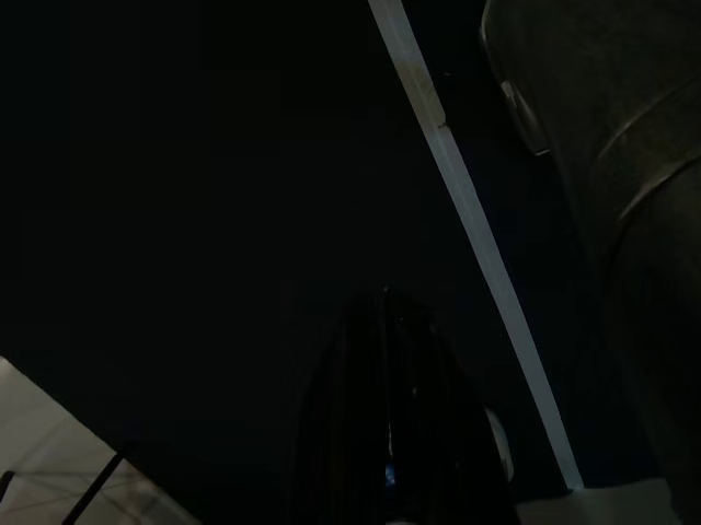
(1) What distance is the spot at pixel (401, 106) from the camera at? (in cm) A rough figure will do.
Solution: 51
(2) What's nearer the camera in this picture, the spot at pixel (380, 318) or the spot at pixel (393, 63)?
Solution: spot at pixel (380, 318)
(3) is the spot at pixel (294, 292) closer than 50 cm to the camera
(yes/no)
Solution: no
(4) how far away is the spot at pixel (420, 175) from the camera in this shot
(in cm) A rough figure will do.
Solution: 55
